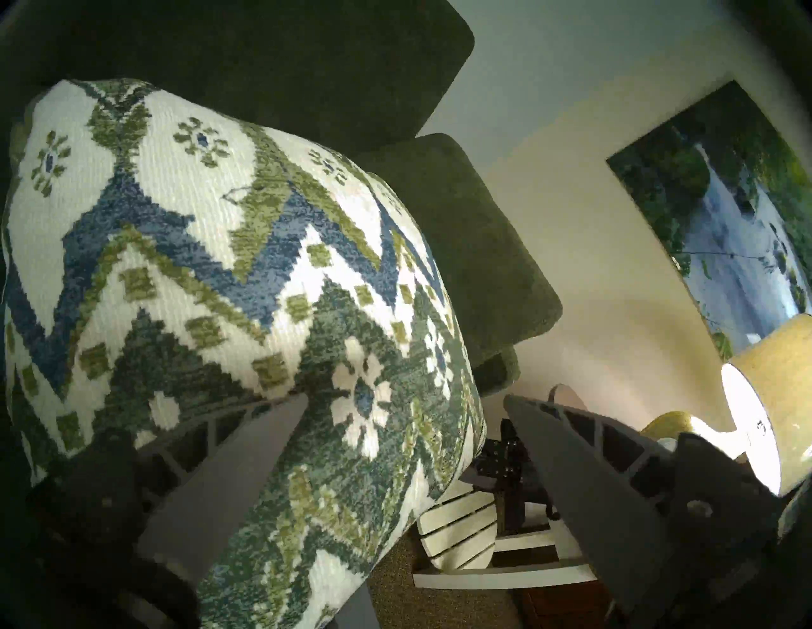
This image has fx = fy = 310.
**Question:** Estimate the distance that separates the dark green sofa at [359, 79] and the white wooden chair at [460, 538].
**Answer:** 133.0 cm

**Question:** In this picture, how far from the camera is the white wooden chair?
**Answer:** 99.5 cm

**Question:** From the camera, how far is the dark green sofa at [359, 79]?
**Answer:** 51.4 cm

